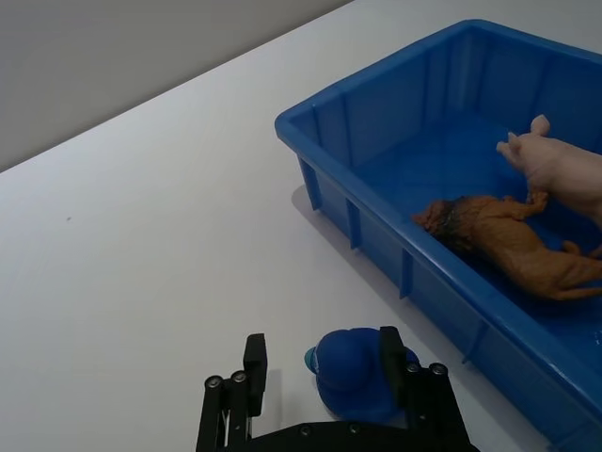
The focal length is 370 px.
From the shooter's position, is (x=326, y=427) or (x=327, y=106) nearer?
(x=326, y=427)

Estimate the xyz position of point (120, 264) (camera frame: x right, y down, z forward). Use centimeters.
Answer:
(-13.2, 3.2, 26.8)

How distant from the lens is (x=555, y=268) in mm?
172

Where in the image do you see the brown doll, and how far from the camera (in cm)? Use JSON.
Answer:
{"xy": [512, 248], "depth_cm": 18.3}

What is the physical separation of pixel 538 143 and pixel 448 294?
0.107 metres

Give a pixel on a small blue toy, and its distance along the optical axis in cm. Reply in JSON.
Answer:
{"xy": [357, 374], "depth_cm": 15.0}

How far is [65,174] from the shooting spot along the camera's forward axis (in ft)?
1.157

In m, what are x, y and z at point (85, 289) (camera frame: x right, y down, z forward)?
(-0.153, 0.049, 0.259)

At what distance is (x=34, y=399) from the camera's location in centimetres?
21.3

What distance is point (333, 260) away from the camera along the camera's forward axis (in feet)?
0.792

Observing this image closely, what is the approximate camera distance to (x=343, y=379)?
0.146 m

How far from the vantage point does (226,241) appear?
0.266m

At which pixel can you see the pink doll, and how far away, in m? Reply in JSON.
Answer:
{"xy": [563, 170], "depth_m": 0.193}

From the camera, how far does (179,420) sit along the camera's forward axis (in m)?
0.194

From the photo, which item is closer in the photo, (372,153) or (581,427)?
(581,427)

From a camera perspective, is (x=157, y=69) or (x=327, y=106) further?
(x=157, y=69)

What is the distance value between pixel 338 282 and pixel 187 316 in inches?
3.82

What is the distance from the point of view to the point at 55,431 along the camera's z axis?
0.655ft

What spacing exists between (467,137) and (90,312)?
29.8cm

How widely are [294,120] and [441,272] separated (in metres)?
0.131
